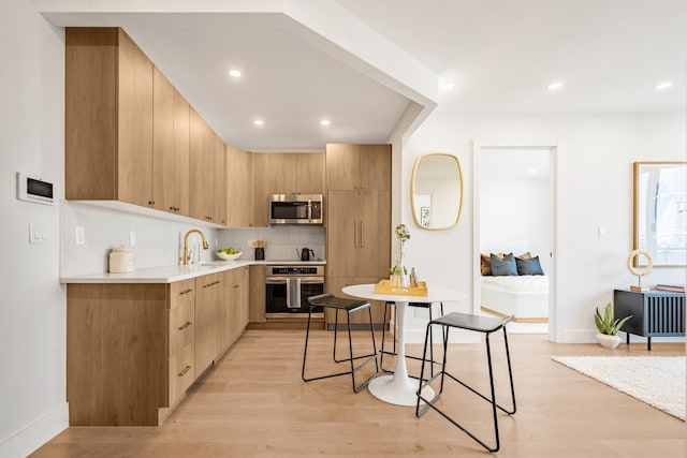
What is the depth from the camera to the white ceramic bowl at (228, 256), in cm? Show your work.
Opposite edges: (215, 254), (241, 254)
Physical span parallel to the image plane ~ 32.9 cm
Span in the image = 241 - 215 = 26 px
Focal length ~ 330 px
Distance = focal length * physical span / span in the image = 330 * 32.9 / 26 = 417.6 cm
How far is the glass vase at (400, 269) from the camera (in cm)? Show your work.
Opposite edges: (401, 255), (404, 287)
Physical span parallel to the image plane ~ 23.6 cm
Span in the image = sqrt((404 - 401)**2 + (287 - 255)**2) = 32 px
Distance = focal length * physical span / span in the image = 330 * 23.6 / 32 = 243.4 cm
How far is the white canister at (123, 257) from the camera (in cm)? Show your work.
Opposite edges: (121, 245), (121, 273)
Physical span parallel to the image plane ~ 19.7 cm
Span in the image = 273 - 245 = 28 px
Distance = focal length * physical span / span in the image = 330 * 19.7 / 28 = 232.2 cm
